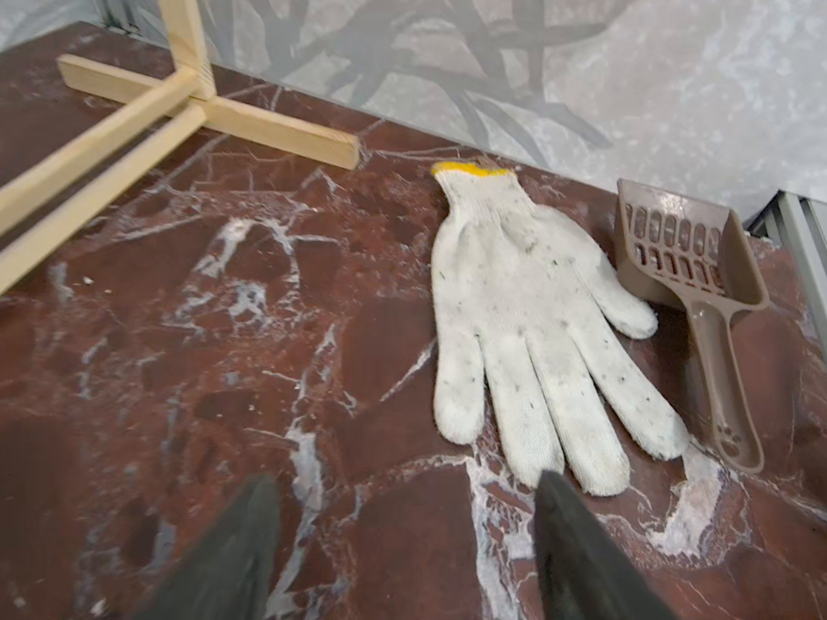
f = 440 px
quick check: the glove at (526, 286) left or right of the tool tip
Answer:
right
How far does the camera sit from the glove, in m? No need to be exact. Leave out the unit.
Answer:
0.28
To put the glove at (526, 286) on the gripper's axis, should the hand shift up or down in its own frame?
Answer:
down
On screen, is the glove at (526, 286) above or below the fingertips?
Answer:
above
